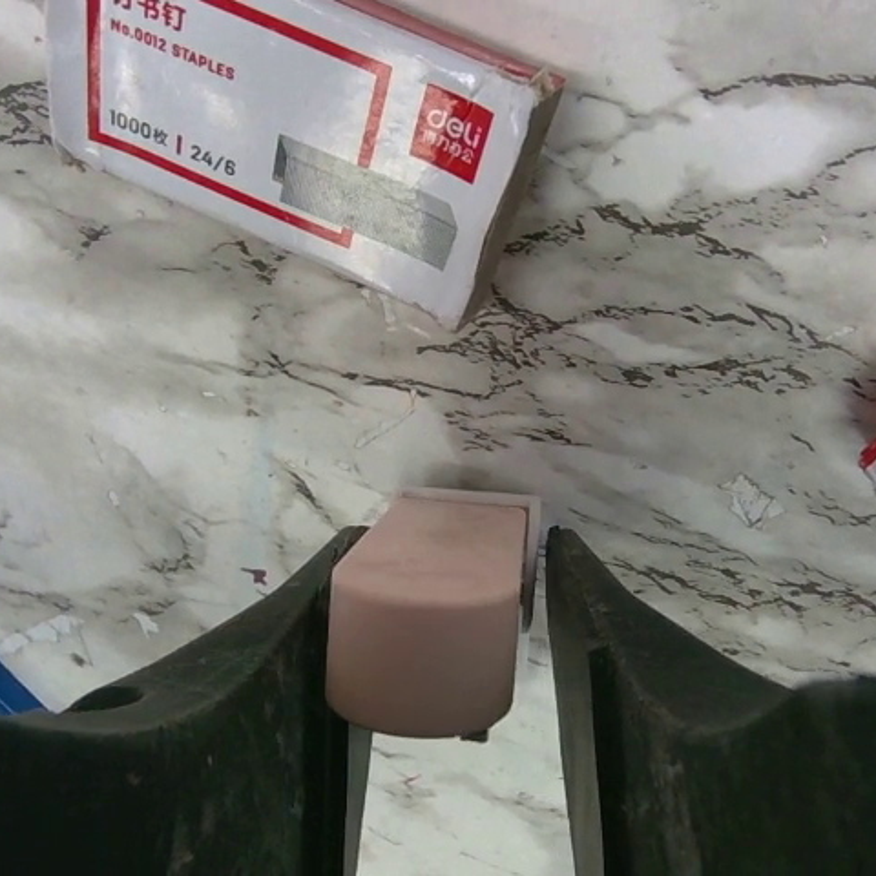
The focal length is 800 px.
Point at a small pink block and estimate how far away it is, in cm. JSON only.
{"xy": [426, 579], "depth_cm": 10.6}
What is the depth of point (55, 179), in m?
0.143
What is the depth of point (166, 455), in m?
0.175
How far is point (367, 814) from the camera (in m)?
0.238
